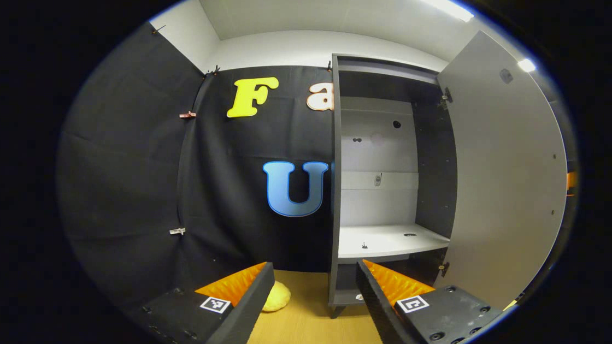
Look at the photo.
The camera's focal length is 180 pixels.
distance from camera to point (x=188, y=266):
28.4 inches.
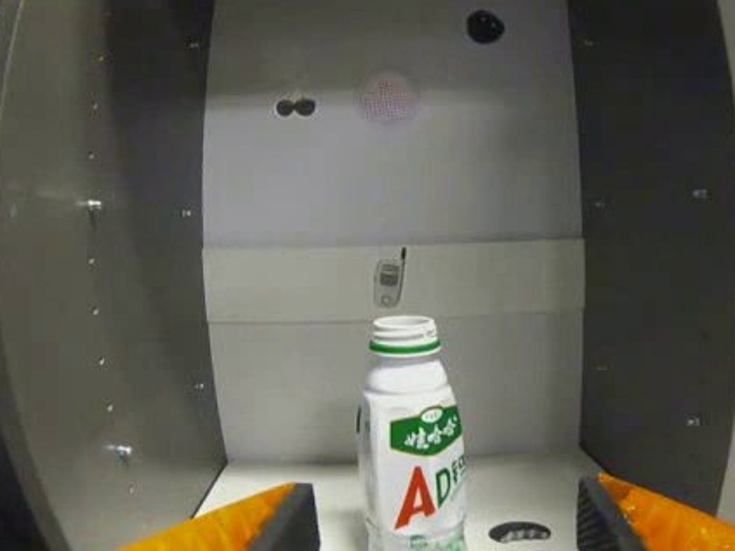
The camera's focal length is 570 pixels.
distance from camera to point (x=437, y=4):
19.4 inches.
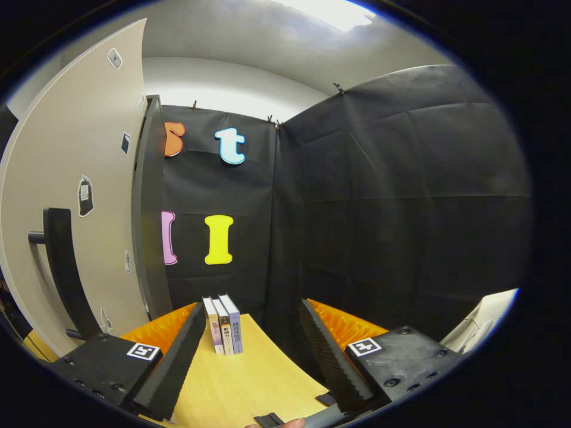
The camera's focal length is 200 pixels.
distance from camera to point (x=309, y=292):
27.9 inches.
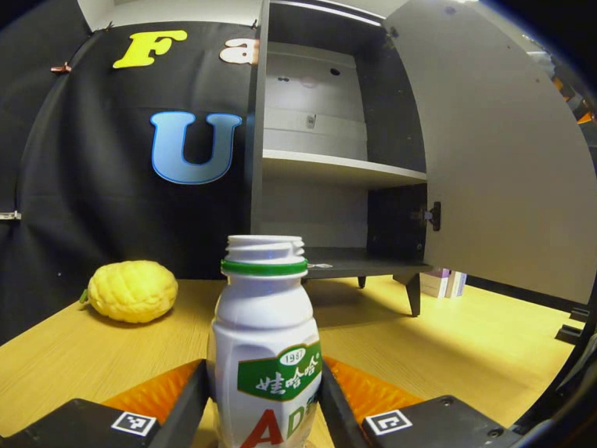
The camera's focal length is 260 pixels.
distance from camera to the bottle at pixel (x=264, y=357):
3.4 inches.
